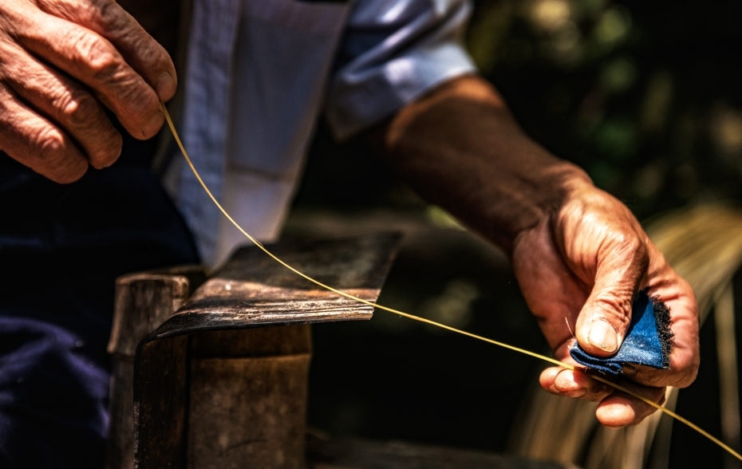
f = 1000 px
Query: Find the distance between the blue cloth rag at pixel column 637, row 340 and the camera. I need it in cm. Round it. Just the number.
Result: 52
